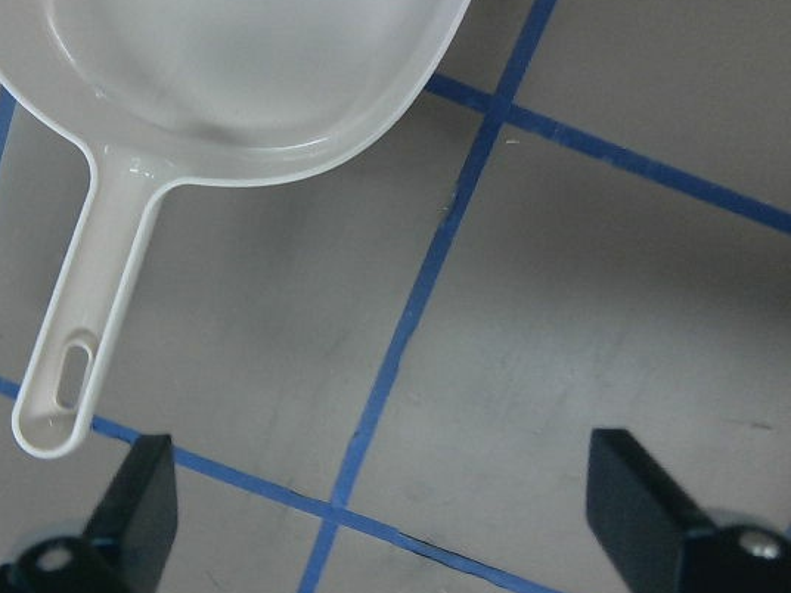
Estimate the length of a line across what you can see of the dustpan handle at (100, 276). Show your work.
Physical span ≈ 13.2 cm
Edges: (47, 458), (136, 156)
Span in the image = √((136 − 47)² + (458 − 156)²) = 315 px
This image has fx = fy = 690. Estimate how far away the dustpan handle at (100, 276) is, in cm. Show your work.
Depth = focal length × physical span ÷ span in the image = 690 × 13.2 ÷ 315 = 28.9 cm
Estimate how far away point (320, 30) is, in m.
0.333
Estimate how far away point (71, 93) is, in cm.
33.1
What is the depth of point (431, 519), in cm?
38.6
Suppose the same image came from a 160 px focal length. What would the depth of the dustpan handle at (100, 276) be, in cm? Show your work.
Depth = focal length × physical span ÷ span in the image = 160 × 13.2 ÷ 315 = 6.7 cm
